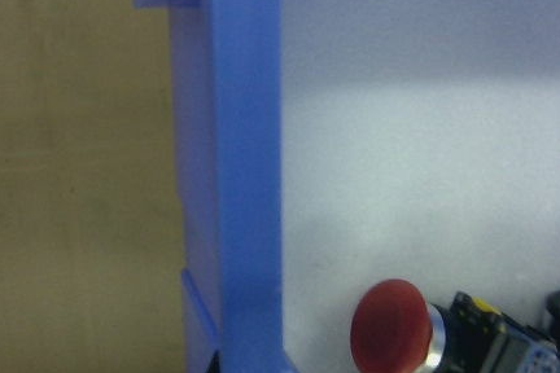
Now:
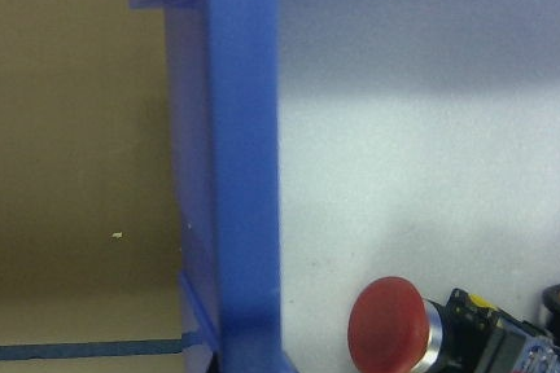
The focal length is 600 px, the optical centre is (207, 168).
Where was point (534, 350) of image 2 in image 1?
moved
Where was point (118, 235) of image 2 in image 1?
out of view
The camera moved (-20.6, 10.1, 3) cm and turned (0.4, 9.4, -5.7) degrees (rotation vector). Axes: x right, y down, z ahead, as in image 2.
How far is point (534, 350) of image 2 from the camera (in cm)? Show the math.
Match in image 1: it moved, so can't triangulate
Depth by eye ≈ 22.1 cm
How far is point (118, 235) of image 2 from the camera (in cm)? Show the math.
Match in image 1: out of view, so can't triangulate
Depth by eye ≈ 35.2 cm
